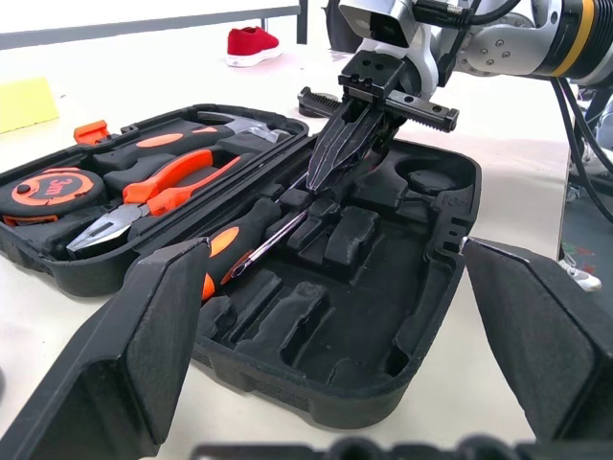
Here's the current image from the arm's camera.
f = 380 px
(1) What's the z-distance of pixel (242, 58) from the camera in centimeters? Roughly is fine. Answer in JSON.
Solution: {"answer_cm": 66}
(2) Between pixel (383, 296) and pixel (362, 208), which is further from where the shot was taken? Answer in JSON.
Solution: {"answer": "pixel (362, 208)"}
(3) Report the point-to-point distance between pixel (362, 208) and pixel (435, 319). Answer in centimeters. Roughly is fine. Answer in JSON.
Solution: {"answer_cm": 12}
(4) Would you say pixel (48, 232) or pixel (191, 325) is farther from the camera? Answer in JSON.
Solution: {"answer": "pixel (48, 232)"}
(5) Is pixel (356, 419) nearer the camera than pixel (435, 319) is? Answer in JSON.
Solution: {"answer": true}
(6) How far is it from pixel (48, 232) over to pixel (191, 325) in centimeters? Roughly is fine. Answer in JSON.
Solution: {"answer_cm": 16}
